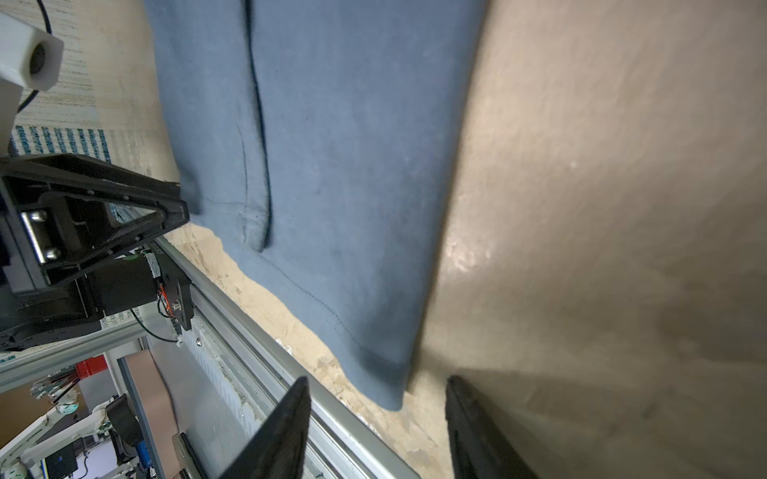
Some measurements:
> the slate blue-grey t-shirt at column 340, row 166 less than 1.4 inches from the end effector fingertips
no
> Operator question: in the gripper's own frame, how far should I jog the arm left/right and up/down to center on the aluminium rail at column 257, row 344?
3.7 inches left and 3.0 inches down
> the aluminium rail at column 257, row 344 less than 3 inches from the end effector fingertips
no
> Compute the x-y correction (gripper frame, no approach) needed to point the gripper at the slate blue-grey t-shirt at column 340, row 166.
0.5 inches left and 2.6 inches up
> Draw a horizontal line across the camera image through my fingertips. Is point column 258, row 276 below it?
no
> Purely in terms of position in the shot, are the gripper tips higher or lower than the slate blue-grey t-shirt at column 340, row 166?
lower
